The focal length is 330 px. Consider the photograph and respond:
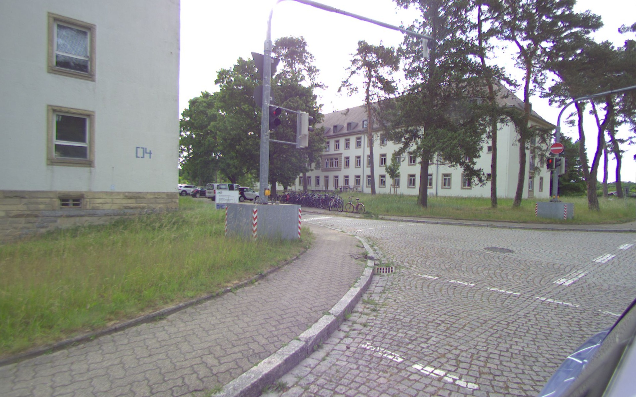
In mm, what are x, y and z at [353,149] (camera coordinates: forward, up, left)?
(62136, 8173, -7454)

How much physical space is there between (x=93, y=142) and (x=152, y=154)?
2286mm

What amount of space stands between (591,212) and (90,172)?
27.6 meters

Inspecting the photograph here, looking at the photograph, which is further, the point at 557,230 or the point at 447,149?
the point at 447,149

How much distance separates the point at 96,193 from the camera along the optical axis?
13.8 m

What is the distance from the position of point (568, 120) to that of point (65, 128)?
56470 mm

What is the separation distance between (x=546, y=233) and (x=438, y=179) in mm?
37682

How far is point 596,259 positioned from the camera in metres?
7.55

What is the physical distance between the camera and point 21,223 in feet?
40.6

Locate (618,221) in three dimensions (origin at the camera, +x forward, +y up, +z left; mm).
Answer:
(18054, -1441, -16734)

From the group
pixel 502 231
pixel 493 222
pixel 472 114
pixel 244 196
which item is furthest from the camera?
pixel 244 196

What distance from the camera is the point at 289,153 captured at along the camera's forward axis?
32775 millimetres

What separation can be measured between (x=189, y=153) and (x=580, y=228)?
4785cm

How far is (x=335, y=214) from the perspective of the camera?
20.0 meters

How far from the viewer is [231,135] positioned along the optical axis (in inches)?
1086

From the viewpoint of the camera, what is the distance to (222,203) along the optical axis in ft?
57.0

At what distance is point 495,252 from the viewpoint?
27.2 ft

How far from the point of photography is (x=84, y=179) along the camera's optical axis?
13.6m

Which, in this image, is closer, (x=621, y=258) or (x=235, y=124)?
(x=621, y=258)

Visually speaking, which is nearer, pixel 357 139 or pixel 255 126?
pixel 255 126

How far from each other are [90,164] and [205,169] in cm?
3629

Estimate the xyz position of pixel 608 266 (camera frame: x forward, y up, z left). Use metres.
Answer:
(6.77, -1.42, -6.06)

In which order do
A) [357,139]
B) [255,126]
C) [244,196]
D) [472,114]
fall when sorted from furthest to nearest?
[357,139]
[244,196]
[255,126]
[472,114]
